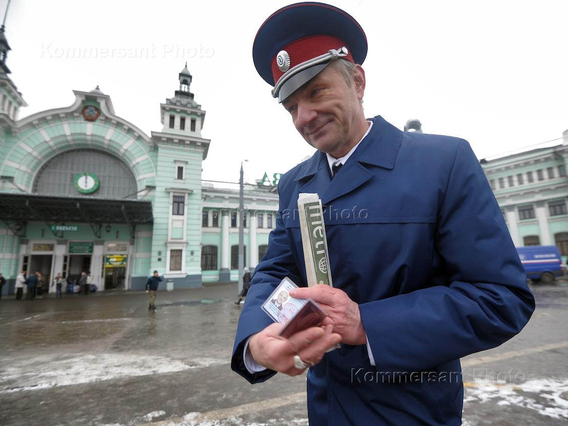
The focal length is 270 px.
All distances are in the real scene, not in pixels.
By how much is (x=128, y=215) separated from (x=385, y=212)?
22032mm

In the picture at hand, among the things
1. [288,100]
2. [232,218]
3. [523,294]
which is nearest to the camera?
[523,294]

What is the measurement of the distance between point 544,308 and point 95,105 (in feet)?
93.9

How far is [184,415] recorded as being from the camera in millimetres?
2985

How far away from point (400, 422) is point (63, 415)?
3784 millimetres

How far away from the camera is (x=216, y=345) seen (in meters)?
5.92

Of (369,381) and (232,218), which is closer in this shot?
(369,381)

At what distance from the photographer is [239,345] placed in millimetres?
1045

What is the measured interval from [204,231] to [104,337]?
2092 centimetres

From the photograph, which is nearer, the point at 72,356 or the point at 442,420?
the point at 442,420

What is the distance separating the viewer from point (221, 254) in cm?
2745

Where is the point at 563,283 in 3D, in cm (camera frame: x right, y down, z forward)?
(1672, 420, 1650)

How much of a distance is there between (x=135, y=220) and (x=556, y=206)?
36.4 m

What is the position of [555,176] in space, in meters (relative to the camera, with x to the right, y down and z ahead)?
(25.17, -3.41, 25.62)

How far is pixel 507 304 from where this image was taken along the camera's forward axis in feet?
2.85

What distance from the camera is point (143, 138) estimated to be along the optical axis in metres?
22.1

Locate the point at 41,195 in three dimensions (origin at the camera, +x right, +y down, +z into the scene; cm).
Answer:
(-1434, -106, 1620)

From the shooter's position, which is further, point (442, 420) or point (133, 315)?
point (133, 315)

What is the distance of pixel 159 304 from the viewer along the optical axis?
1322cm

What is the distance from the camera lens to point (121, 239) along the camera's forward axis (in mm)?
21064

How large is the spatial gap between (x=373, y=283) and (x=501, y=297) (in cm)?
41

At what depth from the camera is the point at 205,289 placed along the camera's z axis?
19715 millimetres

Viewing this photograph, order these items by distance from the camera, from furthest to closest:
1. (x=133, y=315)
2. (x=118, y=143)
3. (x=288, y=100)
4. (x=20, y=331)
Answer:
(x=118, y=143)
(x=133, y=315)
(x=20, y=331)
(x=288, y=100)
